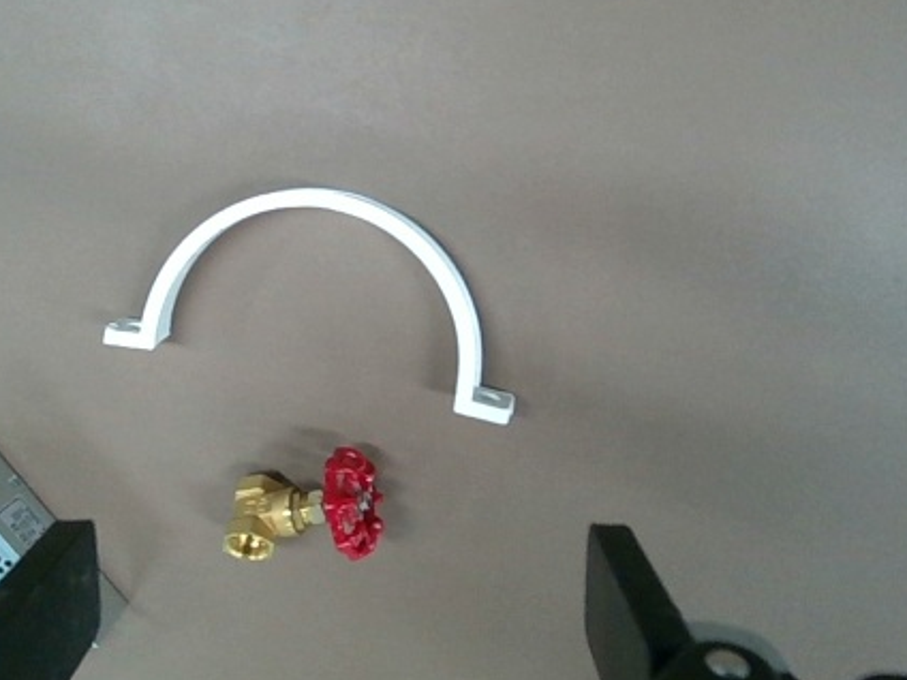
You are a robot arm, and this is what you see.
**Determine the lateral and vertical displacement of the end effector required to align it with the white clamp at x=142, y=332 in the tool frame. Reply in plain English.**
You point straight at the white clamp at x=142, y=332 after moving 4.4 in to the left and 0.2 in up.

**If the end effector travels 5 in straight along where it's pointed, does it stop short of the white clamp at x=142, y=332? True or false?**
True

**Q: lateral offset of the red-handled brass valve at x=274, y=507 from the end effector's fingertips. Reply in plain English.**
The left-right offset of the red-handled brass valve at x=274, y=507 with respect to the end effector is 1.9 in to the left.

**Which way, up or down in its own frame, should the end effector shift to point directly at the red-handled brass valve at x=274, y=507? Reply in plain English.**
In the gripper's frame, the vertical direction toward the red-handled brass valve at x=274, y=507 is down.

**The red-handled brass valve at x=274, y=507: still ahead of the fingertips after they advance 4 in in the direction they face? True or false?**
True

